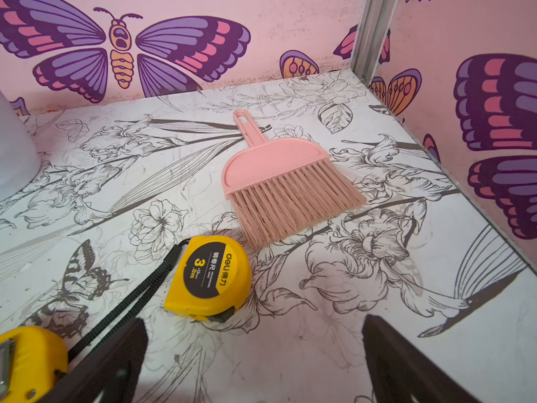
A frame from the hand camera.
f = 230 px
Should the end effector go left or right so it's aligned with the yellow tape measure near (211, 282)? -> left
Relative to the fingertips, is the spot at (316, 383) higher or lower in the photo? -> lower
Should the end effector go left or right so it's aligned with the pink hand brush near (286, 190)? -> right
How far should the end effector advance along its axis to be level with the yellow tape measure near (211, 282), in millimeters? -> 54mm
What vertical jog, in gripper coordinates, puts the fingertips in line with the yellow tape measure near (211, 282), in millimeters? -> down 29mm
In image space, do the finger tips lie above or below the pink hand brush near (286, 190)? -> below
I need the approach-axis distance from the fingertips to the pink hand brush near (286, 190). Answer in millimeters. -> 143mm
